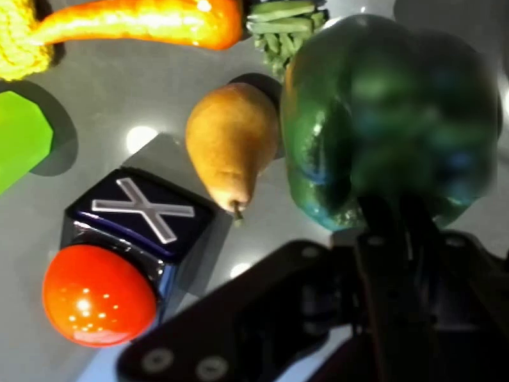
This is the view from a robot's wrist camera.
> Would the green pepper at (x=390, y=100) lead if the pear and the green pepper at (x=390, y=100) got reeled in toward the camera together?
Yes.
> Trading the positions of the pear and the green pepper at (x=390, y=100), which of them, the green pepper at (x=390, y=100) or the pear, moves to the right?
The pear.
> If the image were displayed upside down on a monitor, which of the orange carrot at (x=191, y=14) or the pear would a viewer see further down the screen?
The orange carrot.
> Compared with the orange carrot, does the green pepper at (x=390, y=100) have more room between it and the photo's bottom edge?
No.
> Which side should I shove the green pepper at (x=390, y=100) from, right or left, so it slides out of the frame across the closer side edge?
Left.
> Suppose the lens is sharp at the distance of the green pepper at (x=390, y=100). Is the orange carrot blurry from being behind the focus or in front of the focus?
Behind the focus.
